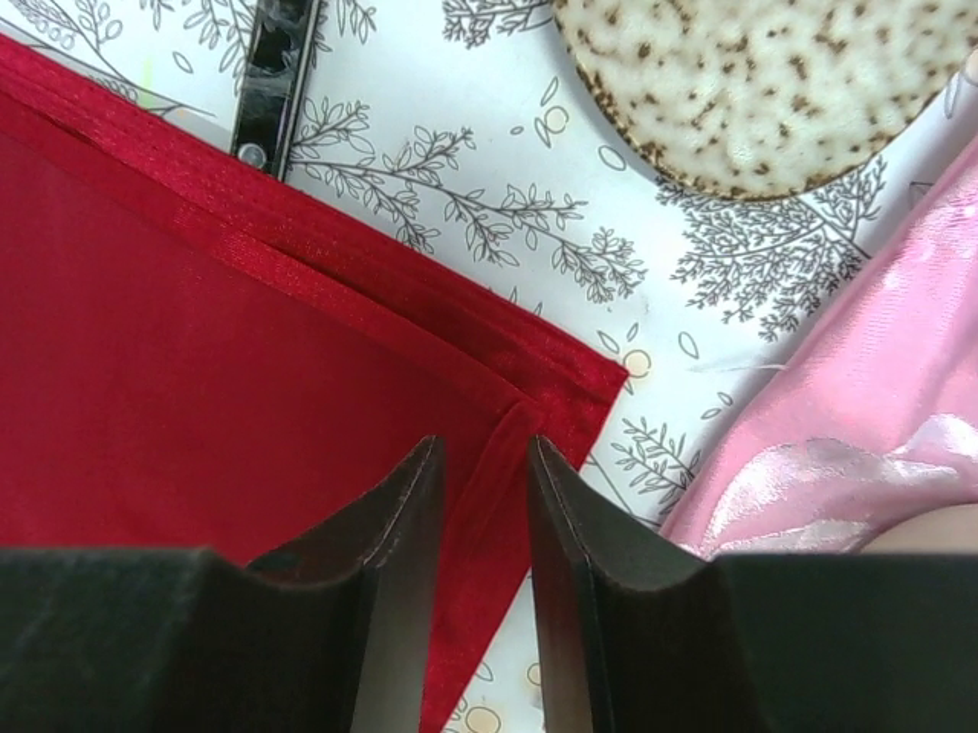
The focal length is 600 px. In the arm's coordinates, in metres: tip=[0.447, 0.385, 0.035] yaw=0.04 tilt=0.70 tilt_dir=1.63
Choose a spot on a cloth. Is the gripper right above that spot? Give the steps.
Cloth: pixel (229, 355)
Where the gripper would land: (484, 438)
Gap right in the picture: about -0.066 m
Gap up in the picture: about 0.023 m
Picture right, in the arm's axes = (cos(yaw), sin(yaw)) = (cos(0.04), sin(0.04)) = (0.999, 0.040)
Picture up, in the arm's axes = (-sin(yaw), cos(yaw)) = (-0.040, 0.999)
Move = gap right * picture right + gap up * picture up = -0.066 * (0.999, 0.040) + 0.023 * (-0.040, 0.999) = (-0.067, 0.020) m
Goal = tip + move = (0.447, 0.385) + (-0.067, 0.020) = (0.380, 0.405) m
Length of the move = sqrt((-0.067)^2 + 0.020^2) = 0.070 m
Lined up (within 0.02 m)? 0.070 >= 0.02, so no
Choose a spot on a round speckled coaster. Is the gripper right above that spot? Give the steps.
Round speckled coaster: pixel (749, 98)
Where the gripper would land: (484, 438)
Gap right in the picture: about 0.061 m
Gap up in the picture: about 0.084 m
Picture right, in the arm's axes = (cos(yaw), sin(yaw)) = (cos(0.04), sin(0.04)) = (0.999, 0.040)
Picture up, in the arm's axes = (-sin(yaw), cos(yaw)) = (-0.040, 0.999)
Move = gap right * picture right + gap up * picture up = 0.061 * (0.999, 0.040) + 0.084 * (-0.040, 0.999) = (0.058, 0.086) m
Goal = tip + move = (0.447, 0.385) + (0.058, 0.086) = (0.505, 0.471) m
Length of the move = sqrt(0.058^2 + 0.086^2) = 0.104 m
Lined up (within 0.02 m)? 0.104 >= 0.02, so no
